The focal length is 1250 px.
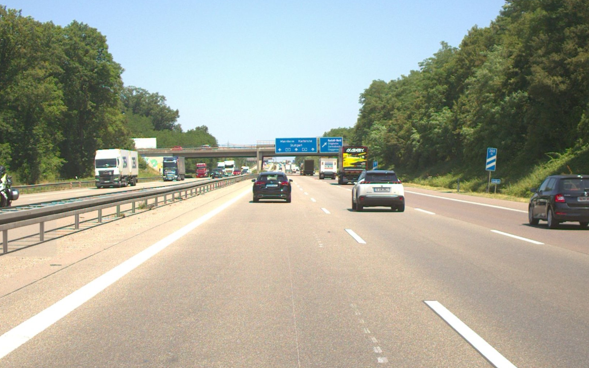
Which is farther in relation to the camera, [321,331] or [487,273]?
[487,273]

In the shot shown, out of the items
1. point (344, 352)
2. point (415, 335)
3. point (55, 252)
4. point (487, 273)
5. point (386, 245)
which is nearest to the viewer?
point (344, 352)

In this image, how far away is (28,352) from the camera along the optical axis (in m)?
10.2

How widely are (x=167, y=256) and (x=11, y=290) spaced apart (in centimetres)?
624

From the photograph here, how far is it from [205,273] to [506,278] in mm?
4316

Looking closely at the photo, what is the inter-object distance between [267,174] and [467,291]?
3988 cm

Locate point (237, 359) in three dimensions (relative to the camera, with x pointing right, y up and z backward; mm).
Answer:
(-459, -1400, -10022)

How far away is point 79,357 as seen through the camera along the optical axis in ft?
32.9

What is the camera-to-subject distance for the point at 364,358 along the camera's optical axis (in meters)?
10.1

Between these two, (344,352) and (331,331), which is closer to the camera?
(344,352)

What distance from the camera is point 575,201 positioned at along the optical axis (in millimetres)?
31237

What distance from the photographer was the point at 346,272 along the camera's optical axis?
18.3 m

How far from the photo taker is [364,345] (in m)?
10.8

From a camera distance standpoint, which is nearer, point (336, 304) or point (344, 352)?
point (344, 352)

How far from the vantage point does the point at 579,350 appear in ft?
35.1

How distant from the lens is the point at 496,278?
17848 mm

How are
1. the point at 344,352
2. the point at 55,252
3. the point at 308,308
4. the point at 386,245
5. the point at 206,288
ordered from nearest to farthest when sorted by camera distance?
1. the point at 344,352
2. the point at 308,308
3. the point at 206,288
4. the point at 55,252
5. the point at 386,245

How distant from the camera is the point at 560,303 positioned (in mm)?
14364

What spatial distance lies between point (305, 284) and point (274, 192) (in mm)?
39123

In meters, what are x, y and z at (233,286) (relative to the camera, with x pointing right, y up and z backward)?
(-0.79, -1.32, -16.06)

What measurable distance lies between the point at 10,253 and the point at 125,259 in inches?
107

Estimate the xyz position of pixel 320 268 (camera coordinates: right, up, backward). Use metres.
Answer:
(0.39, -1.29, -19.10)

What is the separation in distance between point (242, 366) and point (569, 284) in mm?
8109
